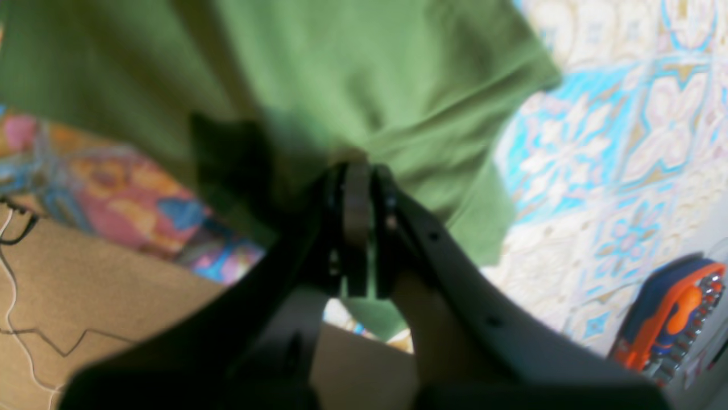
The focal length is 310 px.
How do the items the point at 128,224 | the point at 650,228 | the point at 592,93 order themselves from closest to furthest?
the point at 128,224
the point at 592,93
the point at 650,228

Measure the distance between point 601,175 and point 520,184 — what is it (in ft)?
0.218

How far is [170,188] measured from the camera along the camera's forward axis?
4.47 inches

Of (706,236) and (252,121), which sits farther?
(706,236)

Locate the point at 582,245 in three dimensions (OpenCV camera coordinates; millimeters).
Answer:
(158, 29, 225)

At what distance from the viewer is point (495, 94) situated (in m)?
0.133

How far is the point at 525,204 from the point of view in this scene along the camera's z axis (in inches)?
7.34

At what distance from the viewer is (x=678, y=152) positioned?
218 mm

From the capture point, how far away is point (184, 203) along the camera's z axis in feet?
0.385

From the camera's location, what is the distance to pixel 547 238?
0.208 metres

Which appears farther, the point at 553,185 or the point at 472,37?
the point at 553,185

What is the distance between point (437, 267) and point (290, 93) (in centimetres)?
8.2

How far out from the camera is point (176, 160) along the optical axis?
0.110 meters

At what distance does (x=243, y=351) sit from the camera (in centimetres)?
4.9

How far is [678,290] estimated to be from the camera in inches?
10.73

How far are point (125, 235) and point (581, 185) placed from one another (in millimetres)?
242

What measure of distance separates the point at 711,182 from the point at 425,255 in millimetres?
324

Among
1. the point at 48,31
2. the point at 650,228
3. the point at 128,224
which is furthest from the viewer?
the point at 650,228

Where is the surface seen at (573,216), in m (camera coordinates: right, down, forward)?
(0.139, 0.007, 0.207)

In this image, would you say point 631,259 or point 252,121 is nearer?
point 252,121

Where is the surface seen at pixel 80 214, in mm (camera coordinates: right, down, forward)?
(-98, 3, 107)

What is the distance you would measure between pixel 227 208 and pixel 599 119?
20.3 centimetres

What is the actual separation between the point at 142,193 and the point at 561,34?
0.192 meters
